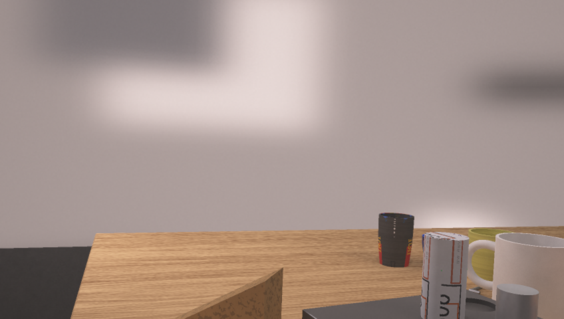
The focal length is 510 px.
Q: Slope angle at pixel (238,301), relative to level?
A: 90°
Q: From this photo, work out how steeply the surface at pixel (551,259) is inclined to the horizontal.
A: 90°
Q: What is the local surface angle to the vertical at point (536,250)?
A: 0°
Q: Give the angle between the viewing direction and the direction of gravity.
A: 87°
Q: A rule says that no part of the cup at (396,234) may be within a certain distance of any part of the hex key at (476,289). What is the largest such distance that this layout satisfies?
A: 11.3 centimeters
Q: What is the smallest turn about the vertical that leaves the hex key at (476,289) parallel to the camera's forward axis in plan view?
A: 48°
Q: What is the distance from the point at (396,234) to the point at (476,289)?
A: 13.2 centimeters
